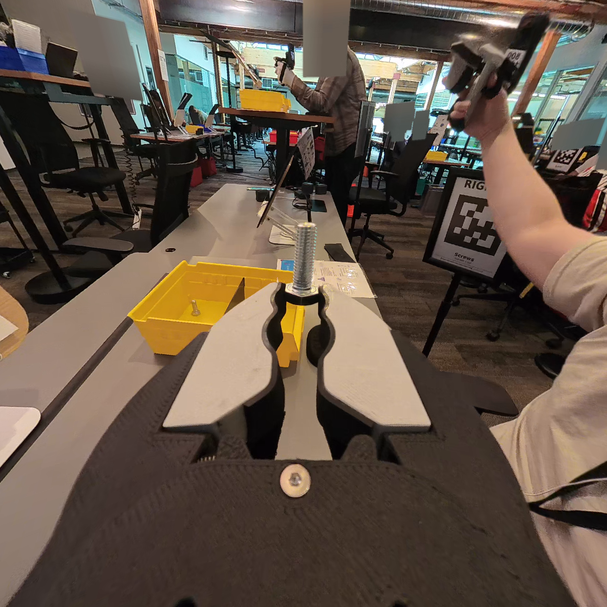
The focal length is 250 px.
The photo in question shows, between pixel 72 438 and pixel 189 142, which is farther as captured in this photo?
pixel 189 142

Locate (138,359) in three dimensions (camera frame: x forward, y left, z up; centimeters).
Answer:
(48.1, 31.2, -10.5)

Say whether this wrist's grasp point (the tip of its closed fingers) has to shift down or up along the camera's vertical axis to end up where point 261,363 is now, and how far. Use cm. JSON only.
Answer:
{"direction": "down", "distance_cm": 2.8}

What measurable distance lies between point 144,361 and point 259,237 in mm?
733

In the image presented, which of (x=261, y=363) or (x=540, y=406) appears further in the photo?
(x=540, y=406)

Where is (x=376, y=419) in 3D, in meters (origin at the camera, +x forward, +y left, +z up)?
(0.065, -0.018, -0.030)

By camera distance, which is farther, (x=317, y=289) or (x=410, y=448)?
(x=317, y=289)

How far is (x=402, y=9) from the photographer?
4.266 m

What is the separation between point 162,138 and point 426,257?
13.654 feet

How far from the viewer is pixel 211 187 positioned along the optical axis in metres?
4.333

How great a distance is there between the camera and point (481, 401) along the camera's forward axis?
1.975ft

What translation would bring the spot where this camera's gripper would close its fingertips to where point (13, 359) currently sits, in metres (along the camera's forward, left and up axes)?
(0.315, 0.522, -0.110)

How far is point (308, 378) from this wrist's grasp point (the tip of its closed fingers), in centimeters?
36.7

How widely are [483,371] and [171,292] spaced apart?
167.1 cm

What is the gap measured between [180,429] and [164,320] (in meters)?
0.413

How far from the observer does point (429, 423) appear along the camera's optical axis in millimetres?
64

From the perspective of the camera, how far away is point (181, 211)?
1387mm

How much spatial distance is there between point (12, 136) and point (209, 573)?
280.8cm

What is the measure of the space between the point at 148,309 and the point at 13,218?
146.14 inches

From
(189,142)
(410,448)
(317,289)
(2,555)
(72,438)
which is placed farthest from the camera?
(189,142)

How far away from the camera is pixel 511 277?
1537 mm

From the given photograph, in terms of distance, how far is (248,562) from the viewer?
40mm

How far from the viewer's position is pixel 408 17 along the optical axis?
4558 mm

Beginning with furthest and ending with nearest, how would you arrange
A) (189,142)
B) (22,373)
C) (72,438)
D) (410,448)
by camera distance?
(189,142) → (22,373) → (72,438) → (410,448)

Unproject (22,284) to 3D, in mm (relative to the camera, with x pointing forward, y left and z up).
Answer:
(1791, 1977, 132)

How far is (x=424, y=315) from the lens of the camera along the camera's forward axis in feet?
6.116

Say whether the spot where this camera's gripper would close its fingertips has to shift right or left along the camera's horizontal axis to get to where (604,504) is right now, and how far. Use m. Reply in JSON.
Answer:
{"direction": "right", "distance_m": 0.314}
